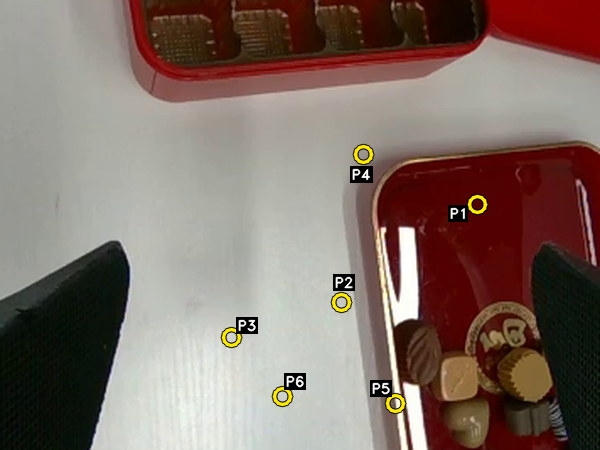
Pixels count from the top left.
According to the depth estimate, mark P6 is 36.4 centimeters from the camera.
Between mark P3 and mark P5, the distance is 10.1 centimeters.
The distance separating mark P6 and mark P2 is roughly 6.0 centimeters.
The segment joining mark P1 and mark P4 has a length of 7.8 centimeters.
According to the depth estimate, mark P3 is 35.7 centimeters from the camera.
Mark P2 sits 37.3 centimeters from the camera.
